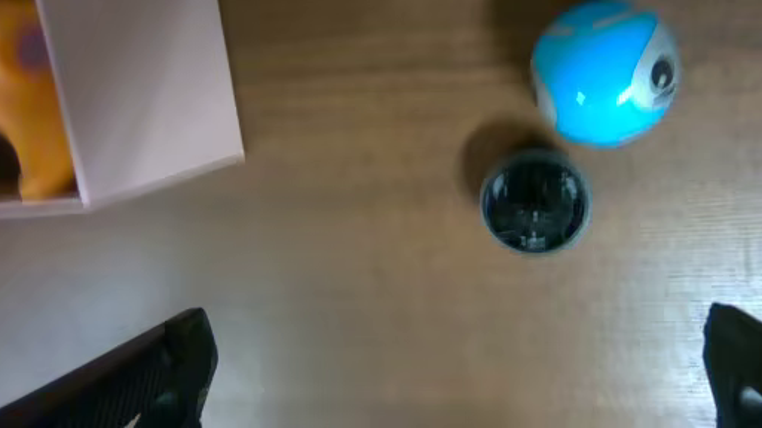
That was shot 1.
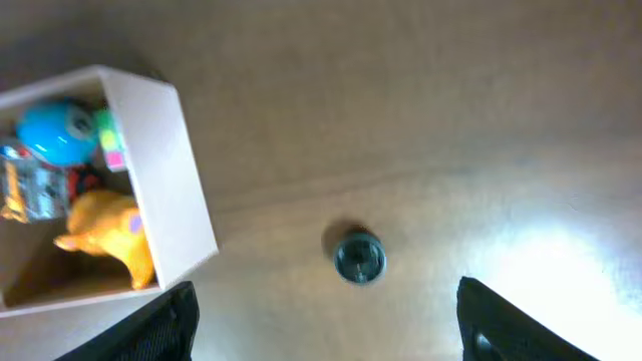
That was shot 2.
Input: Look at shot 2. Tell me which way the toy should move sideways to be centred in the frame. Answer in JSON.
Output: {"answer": "right"}
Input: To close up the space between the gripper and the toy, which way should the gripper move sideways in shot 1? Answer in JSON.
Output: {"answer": "left"}
